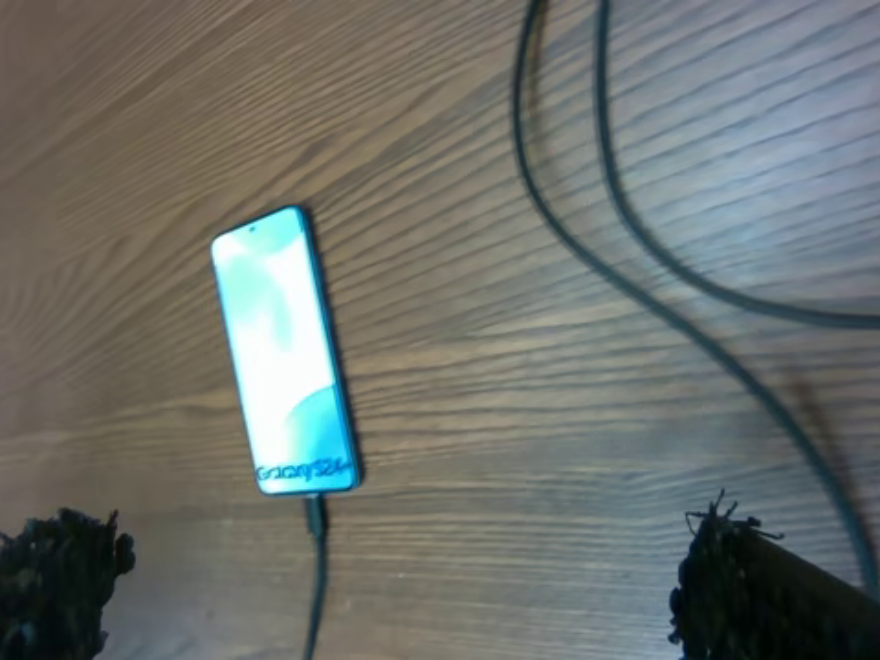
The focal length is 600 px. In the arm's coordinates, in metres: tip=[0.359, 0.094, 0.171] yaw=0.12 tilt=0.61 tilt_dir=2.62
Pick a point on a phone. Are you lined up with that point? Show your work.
Phone: at (272, 294)
Where the gripper would land if it went straight down: (615, 380)
Offset right in the picture: about -0.186 m
Offset up in the picture: about 0.034 m
Picture right, in the arm's axes = (cos(yaw), sin(yaw)) = (cos(0.12), sin(0.12)) = (0.993, 0.120)
Picture up, in the arm's axes = (-sin(yaw), cos(yaw)) = (-0.120, 0.993)
Move = offset right * picture right + offset up * picture up = -0.186 * (0.993, 0.120) + 0.034 * (-0.120, 0.993) = (-0.189, 0.011) m
Goal = tip + move = (0.359, 0.094) + (-0.189, 0.011) = (0.170, 0.105) m
Distance to move = sqrt((-0.189)^2 + 0.011^2) = 0.189 m
Lined up (within 0.02 m)? 0.189 >= 0.02, so no
